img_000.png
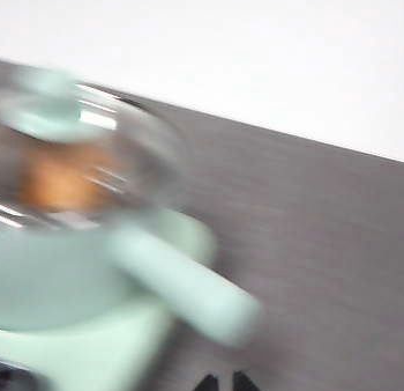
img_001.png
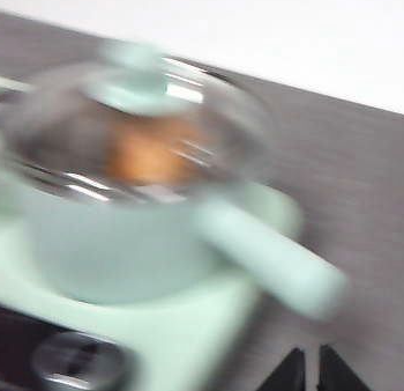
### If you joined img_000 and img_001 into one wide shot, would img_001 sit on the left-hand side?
Yes

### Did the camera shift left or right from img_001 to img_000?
Right

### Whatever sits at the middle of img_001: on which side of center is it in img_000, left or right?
Left

